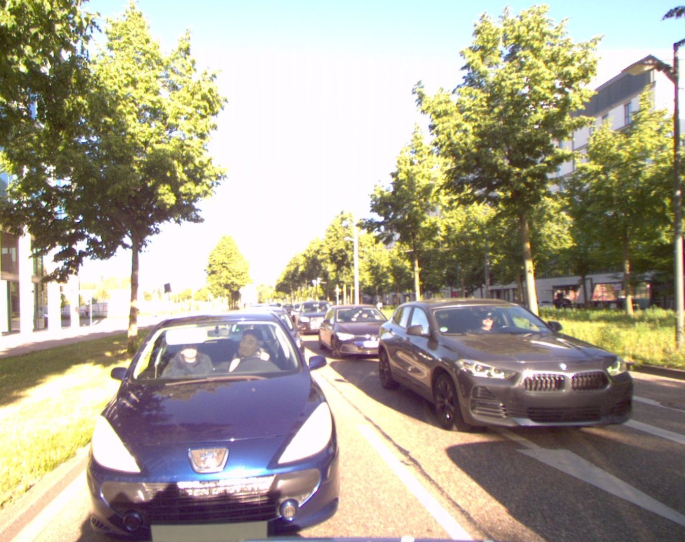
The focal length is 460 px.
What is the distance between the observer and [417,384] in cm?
647

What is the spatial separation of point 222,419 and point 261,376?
1.09 m

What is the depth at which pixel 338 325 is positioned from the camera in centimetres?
1303

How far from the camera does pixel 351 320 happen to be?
1380cm

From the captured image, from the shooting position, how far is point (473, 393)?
5.09 meters

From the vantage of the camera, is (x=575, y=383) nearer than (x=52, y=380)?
Yes

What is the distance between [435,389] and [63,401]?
597 centimetres

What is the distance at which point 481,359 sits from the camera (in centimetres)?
551

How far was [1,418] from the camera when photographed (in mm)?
5864

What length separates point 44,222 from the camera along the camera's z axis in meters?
12.3

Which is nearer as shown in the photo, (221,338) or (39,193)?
(221,338)

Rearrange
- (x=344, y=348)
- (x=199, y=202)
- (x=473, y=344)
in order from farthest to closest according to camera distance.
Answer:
(x=199, y=202) > (x=344, y=348) > (x=473, y=344)

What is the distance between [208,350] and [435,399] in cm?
307

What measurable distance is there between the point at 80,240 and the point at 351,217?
34.1 metres

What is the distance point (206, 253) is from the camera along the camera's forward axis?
51.0m

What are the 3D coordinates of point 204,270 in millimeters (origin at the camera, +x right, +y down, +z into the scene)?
(-16310, -130, 51824)

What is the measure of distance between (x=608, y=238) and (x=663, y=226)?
2619 mm

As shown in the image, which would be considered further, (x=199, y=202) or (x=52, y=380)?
(x=199, y=202)

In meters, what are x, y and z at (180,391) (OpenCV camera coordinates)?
(-1.56, 1.14, 4.13)

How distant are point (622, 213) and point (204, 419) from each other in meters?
31.6

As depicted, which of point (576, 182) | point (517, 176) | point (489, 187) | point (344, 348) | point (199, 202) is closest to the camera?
point (344, 348)

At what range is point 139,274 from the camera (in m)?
13.7

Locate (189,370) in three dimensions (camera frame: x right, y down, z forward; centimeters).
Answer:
(-153, 99, 434)
